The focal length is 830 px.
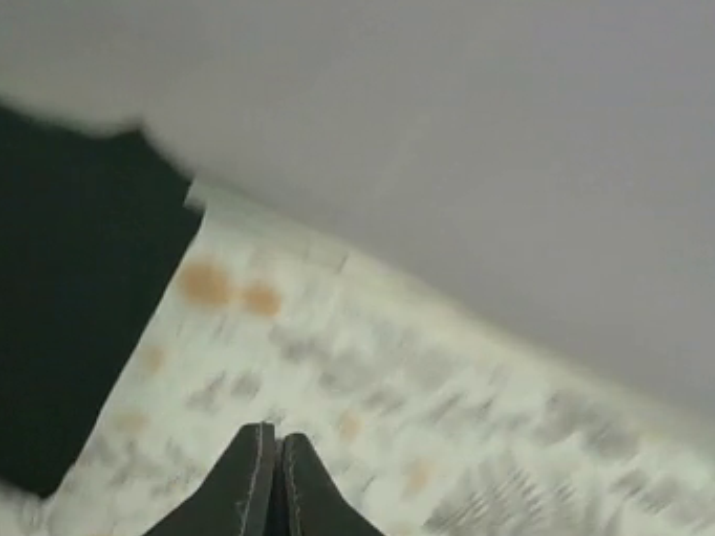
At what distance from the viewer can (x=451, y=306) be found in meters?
0.634

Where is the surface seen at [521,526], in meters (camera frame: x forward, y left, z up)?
(0.564, -0.113, -0.179)

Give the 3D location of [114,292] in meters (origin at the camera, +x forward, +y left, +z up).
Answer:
(0.479, 0.145, -0.014)

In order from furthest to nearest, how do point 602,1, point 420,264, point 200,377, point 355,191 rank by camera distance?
point 420,264 > point 355,191 > point 200,377 > point 602,1

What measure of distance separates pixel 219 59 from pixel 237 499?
0.444 metres

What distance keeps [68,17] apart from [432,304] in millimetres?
320

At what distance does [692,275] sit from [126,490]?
1.281ft

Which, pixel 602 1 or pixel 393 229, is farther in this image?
pixel 393 229

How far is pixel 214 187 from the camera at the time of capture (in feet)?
1.982

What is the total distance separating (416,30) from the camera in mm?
466

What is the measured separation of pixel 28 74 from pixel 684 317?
0.484m

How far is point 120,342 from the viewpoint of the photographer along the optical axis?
473 millimetres

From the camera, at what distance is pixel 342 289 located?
0.602 m

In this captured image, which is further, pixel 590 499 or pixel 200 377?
pixel 590 499

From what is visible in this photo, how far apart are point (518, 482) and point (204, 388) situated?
0.232 m

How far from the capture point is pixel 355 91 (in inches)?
19.98

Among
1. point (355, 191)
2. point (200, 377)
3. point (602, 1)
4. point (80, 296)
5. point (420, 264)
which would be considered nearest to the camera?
point (602, 1)

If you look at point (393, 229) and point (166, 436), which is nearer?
point (166, 436)

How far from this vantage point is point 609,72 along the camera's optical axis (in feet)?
1.506

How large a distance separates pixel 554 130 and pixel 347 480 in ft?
0.824

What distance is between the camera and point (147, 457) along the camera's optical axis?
48.9 cm

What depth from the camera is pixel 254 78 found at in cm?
51.6

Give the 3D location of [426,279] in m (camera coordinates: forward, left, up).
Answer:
(0.634, -0.051, -0.010)
